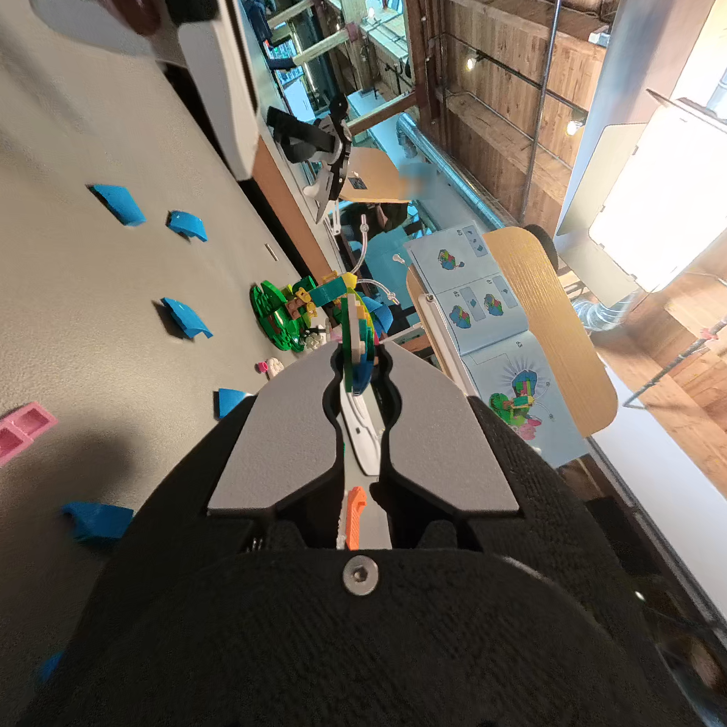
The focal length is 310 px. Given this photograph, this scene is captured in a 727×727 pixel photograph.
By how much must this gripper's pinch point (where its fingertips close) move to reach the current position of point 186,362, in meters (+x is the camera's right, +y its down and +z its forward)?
(-0.085, 0.007, 0.002)

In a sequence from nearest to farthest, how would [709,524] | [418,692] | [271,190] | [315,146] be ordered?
[418,692]
[271,190]
[315,146]
[709,524]

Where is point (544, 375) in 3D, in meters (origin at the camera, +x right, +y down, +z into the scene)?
(0.264, 0.018, 0.445)

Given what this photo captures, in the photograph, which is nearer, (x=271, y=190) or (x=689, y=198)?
(x=271, y=190)

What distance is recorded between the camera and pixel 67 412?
8.9 cm

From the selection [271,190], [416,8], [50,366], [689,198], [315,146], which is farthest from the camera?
[416,8]

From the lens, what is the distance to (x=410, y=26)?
14.895 ft

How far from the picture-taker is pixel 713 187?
47.1 cm

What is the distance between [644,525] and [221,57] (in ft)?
14.50

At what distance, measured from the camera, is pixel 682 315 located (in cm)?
246.5

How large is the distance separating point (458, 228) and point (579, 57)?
12.899 ft

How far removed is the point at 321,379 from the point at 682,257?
764 mm

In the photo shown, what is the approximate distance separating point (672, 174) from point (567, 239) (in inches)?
8.26

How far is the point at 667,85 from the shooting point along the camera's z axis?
176.4 centimetres

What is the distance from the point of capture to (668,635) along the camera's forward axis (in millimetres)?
2669

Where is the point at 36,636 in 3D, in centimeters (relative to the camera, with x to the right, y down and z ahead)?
(-7.1, 5.9, 6.6)

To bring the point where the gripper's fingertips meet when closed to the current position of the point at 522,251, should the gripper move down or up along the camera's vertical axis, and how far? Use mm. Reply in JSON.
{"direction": "up", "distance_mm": 170}

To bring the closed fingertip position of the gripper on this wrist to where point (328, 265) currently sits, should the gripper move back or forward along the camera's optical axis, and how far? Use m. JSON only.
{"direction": "forward", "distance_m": 0.340}

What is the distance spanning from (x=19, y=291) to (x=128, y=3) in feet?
0.32

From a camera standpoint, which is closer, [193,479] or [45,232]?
[193,479]

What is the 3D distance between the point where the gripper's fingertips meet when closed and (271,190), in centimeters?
32.5

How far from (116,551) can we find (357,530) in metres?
0.23

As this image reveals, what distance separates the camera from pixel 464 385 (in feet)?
1.38

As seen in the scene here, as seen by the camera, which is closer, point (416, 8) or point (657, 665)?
point (657, 665)

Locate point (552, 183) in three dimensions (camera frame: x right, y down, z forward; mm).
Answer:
(2168, -2059, 3496)

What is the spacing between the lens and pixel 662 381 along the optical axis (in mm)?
3339

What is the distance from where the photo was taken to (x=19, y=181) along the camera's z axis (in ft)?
0.34
